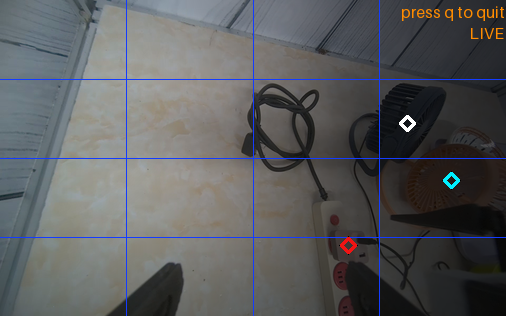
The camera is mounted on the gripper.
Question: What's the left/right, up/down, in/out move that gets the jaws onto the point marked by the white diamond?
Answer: Right by 228 millimeters, up by 22 millimeters, forward by 206 millimeters.

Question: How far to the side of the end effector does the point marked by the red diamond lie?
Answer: Right by 127 millimeters.

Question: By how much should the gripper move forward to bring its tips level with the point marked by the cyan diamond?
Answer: 182 millimeters.

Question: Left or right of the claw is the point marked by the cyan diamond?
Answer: Right.

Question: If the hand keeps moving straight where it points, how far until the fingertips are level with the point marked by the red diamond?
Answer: 115 millimeters.

